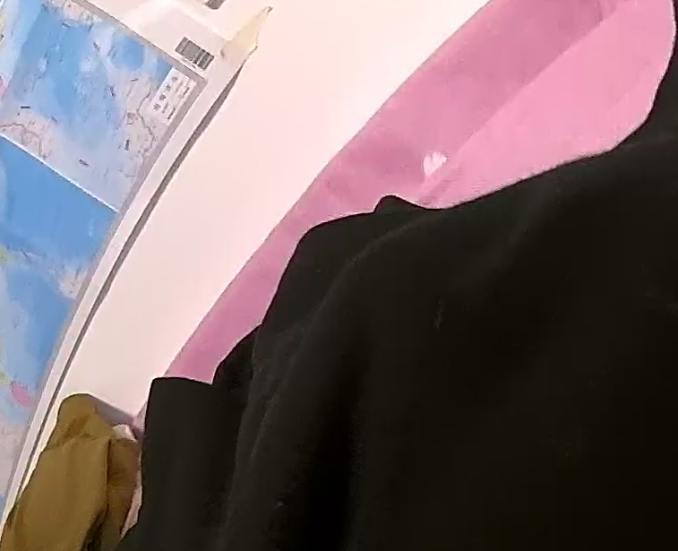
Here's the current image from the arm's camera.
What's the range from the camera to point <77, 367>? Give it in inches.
Roughly 20.7 inches from the viewpoint.
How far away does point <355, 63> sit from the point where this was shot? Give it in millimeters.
That's 380 millimeters.
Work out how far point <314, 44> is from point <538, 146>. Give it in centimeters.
Roughly 21.0 centimeters.
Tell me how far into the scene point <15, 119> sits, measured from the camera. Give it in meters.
0.390 meters or so.
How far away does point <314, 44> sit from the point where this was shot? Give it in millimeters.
About 375 millimeters from the camera.
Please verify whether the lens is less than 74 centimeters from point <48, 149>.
Yes
